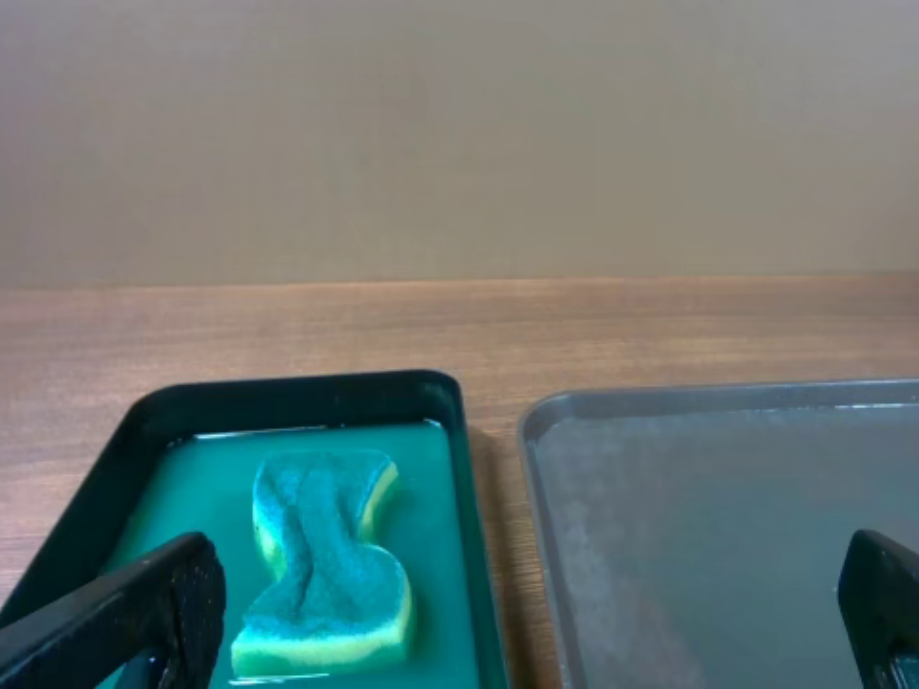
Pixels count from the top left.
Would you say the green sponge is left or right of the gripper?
left
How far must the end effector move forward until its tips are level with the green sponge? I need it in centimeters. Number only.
9.9
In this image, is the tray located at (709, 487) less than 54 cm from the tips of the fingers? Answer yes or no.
yes
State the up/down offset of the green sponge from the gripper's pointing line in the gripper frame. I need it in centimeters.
13.0 down
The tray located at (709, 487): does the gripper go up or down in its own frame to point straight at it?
down
